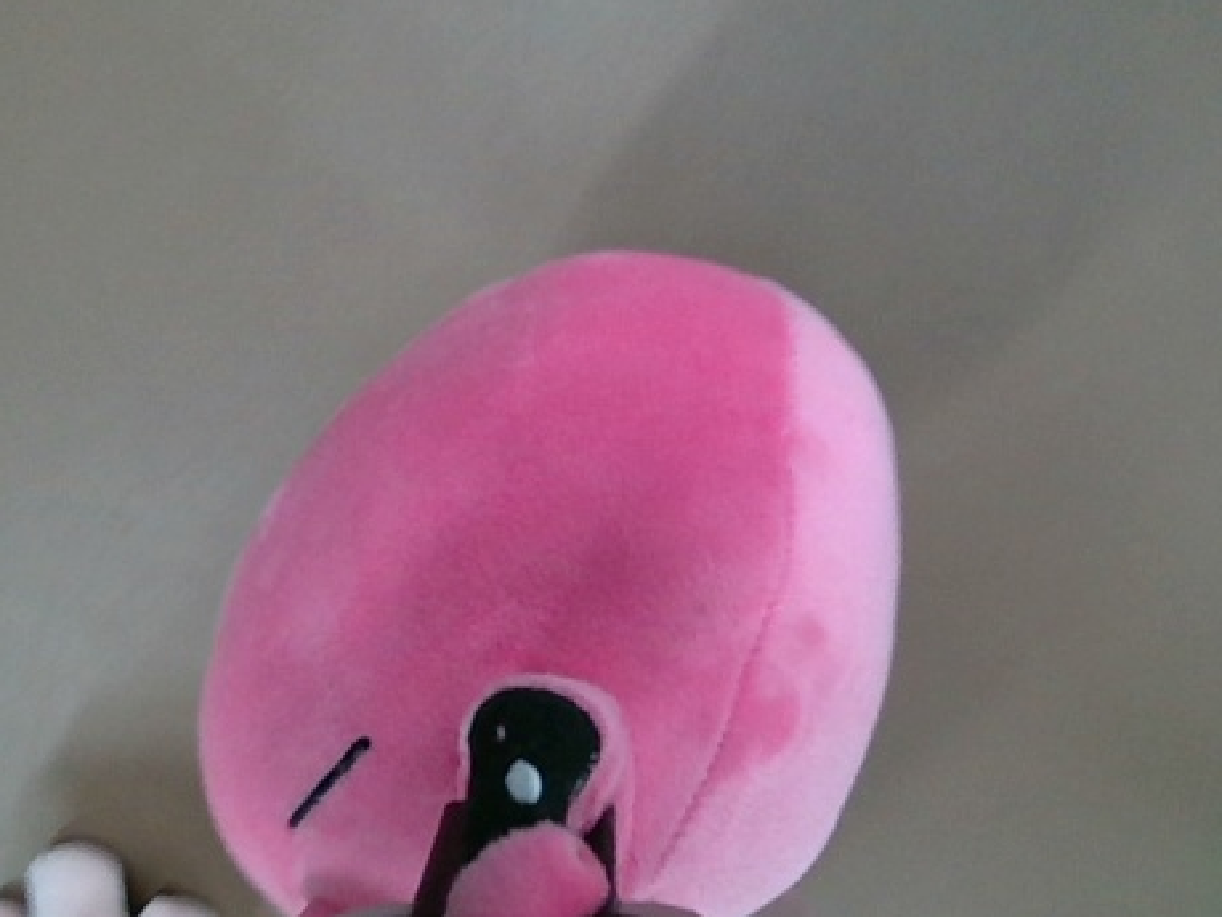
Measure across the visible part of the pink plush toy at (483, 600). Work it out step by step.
Physical size ≈ 12.6 cm
Edges: (298, 468), (821, 842)
Size in the image = √((821 − 298)² + (842 − 468)²) = 643 px
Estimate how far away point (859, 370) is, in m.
0.203
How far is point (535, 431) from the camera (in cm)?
18.2
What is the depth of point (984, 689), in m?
0.454
